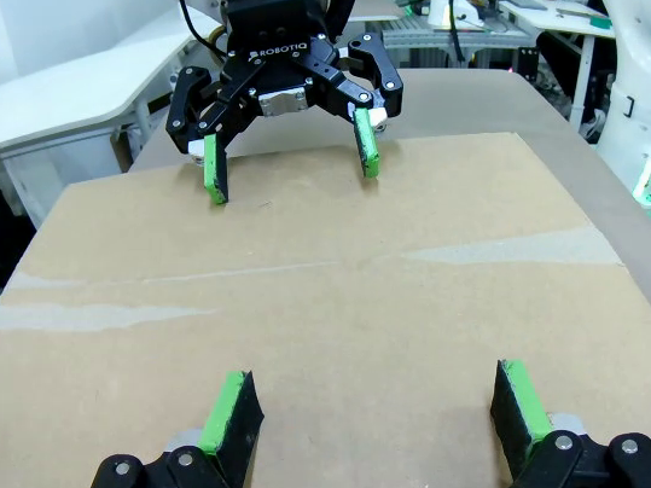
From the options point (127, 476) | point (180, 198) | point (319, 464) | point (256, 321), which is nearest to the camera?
point (127, 476)

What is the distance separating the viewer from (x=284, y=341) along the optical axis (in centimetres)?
17.0

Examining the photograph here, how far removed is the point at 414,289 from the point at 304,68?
0.557 feet

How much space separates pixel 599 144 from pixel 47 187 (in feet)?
6.482

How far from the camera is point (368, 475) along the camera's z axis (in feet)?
0.403

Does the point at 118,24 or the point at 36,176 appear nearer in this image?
the point at 36,176

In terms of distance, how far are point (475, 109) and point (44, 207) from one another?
6.204ft

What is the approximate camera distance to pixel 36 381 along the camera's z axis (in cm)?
16.0

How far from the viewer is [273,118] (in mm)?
587

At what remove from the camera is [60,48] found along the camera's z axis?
5.611 feet

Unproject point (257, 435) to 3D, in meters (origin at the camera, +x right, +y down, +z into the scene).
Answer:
(-0.024, 0.064, 0.137)

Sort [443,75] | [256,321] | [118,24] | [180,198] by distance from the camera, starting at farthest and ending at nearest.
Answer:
[118,24] → [443,75] → [180,198] → [256,321]

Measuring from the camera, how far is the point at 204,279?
0.664 ft

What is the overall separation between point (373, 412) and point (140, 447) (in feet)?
0.278

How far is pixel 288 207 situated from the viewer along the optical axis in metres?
0.241

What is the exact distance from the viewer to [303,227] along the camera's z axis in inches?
8.88

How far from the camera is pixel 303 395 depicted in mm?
149

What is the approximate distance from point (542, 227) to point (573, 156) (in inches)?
13.20

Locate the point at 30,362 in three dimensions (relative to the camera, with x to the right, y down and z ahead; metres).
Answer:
(-0.139, 0.054, 0.168)

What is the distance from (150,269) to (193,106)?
0.418 feet

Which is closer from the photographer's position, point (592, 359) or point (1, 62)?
point (592, 359)

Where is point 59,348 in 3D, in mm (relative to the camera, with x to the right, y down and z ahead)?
(-124, 47, 174)

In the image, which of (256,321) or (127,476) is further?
(256,321)
